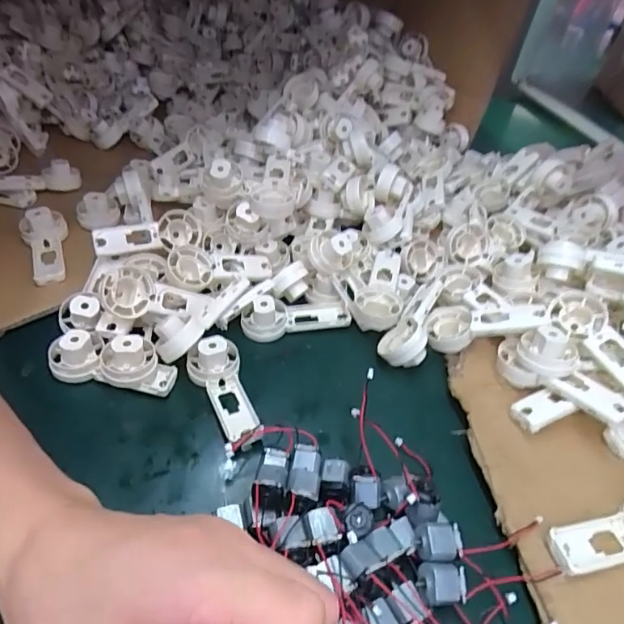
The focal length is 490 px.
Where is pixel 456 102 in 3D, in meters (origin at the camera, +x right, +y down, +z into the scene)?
(0.195, -0.284, 0.660)

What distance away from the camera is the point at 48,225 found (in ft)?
1.46

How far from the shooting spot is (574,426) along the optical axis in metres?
0.37

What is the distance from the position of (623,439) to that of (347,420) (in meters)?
0.19

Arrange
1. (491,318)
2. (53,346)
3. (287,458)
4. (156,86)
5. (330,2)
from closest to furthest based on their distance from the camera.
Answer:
(287,458) → (53,346) → (491,318) → (156,86) → (330,2)

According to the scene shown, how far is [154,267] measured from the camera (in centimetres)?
43.2

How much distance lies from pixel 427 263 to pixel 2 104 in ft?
1.70

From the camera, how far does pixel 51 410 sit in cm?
34.9

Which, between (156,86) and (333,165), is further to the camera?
(156,86)

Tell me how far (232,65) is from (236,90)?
6.1 cm

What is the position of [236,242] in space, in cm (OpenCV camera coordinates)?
(-7.1, -6.6, 45.7)

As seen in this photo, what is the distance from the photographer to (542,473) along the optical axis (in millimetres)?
336

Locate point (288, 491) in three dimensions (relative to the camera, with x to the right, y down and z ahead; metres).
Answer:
(-0.014, 0.104, 0.290)

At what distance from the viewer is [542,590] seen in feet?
0.94

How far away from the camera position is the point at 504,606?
0.28 m

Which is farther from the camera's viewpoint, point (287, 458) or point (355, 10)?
point (355, 10)

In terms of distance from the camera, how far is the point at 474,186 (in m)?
0.58

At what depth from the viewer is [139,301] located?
37.8 cm

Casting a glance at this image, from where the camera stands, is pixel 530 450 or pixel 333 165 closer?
pixel 530 450

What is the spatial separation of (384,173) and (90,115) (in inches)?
15.05

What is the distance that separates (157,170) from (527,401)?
41.3cm

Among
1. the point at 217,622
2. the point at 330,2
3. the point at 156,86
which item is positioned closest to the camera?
the point at 217,622

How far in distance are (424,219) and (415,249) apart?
0.212 feet
